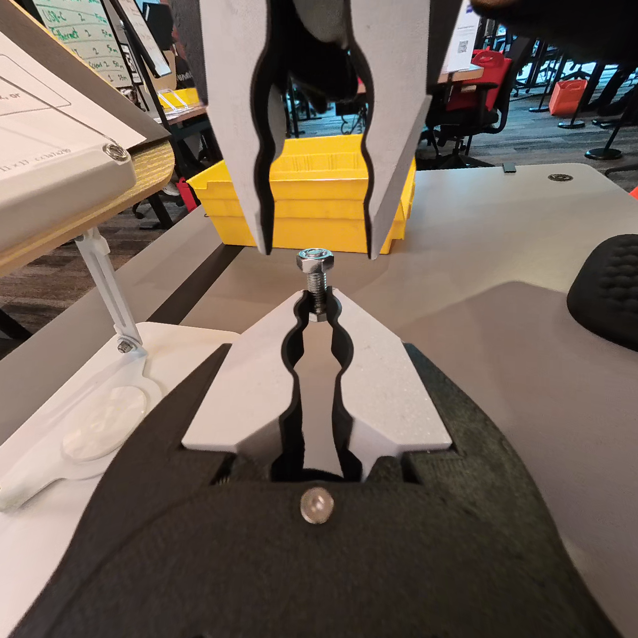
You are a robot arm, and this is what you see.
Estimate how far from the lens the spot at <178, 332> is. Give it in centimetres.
Around 29.6 cm.
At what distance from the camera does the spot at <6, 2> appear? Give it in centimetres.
Around 17.5 cm.
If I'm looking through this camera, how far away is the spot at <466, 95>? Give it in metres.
Around 1.748 m.
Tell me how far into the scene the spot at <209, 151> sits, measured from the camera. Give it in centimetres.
Around 282.4 cm.
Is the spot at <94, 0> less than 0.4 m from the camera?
No.
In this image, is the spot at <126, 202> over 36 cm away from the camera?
No.
